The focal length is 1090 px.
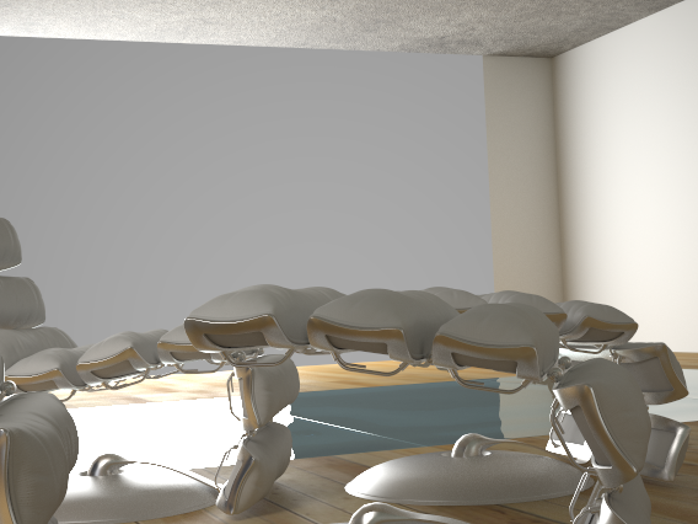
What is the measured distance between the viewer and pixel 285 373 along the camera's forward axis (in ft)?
7.71

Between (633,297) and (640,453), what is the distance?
727 cm

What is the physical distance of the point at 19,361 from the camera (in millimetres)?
2215

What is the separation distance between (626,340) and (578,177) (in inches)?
270

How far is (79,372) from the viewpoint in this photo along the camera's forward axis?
212 centimetres

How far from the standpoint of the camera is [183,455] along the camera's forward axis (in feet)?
10.3

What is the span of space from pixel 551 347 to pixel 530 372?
0.91 ft

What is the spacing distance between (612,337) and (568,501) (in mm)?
358

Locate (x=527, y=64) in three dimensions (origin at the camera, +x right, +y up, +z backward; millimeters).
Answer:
(1490, 1644, -9197)

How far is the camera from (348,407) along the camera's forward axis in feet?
14.7

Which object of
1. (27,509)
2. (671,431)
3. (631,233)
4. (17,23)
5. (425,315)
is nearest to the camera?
(27,509)

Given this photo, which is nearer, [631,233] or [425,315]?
[425,315]

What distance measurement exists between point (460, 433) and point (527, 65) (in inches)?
248

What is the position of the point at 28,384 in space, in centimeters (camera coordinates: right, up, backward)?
(-64, -24, -214)

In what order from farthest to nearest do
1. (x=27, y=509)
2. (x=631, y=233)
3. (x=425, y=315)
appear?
(x=631, y=233) → (x=425, y=315) → (x=27, y=509)

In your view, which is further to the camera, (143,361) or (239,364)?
(143,361)

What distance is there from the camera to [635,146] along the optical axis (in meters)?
8.25

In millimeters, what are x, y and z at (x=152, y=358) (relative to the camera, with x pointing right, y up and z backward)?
(-403, -198, -2221)

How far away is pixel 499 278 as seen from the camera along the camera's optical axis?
8.98 metres

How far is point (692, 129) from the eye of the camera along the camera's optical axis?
25.1 feet

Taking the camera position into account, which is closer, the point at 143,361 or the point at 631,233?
the point at 143,361

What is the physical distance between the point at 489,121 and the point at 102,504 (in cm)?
725

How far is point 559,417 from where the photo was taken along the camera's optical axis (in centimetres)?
275
